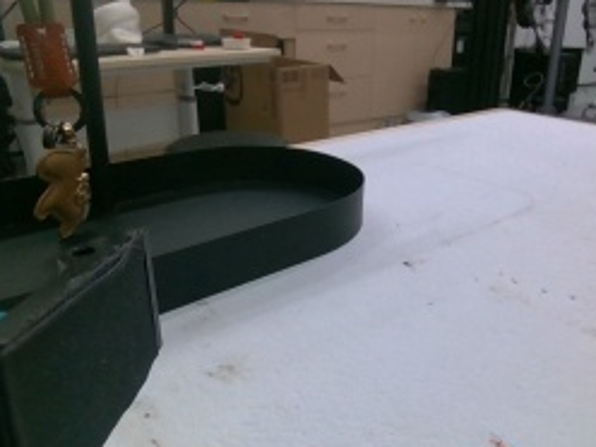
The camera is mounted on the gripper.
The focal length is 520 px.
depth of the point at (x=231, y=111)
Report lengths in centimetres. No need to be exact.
Looks like 271 centimetres.
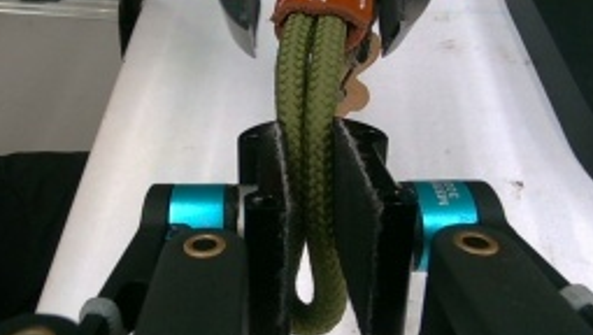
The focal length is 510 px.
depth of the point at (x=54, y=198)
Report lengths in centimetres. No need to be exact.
Looks like 44 centimetres.
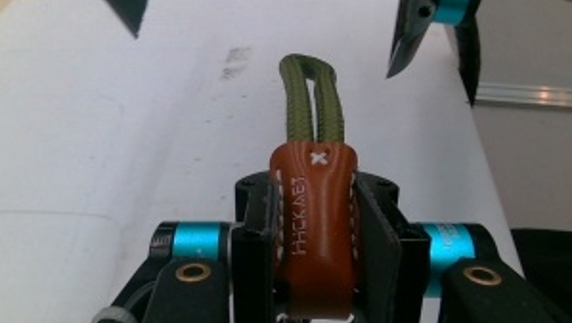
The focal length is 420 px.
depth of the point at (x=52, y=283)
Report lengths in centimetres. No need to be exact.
Looks like 26 centimetres.
